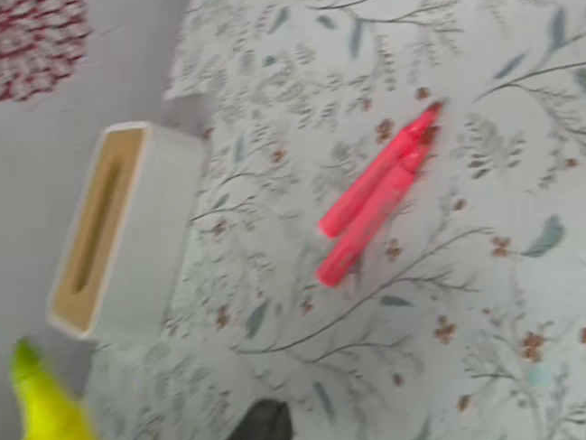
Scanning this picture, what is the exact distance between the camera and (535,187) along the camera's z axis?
0.994ft

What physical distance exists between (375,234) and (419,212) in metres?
0.04

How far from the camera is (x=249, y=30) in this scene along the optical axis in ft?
2.01

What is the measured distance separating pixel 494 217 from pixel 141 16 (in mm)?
619

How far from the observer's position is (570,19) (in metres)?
0.30

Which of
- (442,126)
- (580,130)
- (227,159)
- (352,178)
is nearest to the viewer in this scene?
(580,130)

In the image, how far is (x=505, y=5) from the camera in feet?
1.11

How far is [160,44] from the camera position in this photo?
0.82 metres

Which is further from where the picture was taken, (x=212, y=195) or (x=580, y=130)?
(x=212, y=195)

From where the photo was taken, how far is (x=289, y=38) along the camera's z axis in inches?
21.52

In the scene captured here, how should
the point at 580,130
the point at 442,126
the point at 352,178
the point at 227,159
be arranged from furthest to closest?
1. the point at 227,159
2. the point at 352,178
3. the point at 442,126
4. the point at 580,130

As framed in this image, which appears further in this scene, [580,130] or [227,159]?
[227,159]

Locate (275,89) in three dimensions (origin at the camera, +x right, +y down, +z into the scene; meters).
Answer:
(-0.013, -0.109, 0.545)

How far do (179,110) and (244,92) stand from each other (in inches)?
5.33

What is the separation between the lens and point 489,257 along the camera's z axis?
12.67 inches

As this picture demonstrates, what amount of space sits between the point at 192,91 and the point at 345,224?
33.0cm

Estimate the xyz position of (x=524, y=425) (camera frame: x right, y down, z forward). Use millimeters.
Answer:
(110, 90, 291)

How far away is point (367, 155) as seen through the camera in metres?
0.42

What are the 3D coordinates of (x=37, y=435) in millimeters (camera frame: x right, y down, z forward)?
(-64, 51, 198)

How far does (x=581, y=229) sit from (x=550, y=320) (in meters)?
0.04

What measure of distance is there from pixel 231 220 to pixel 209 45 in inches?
8.65

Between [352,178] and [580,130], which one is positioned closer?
[580,130]

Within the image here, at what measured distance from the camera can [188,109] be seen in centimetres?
68.7
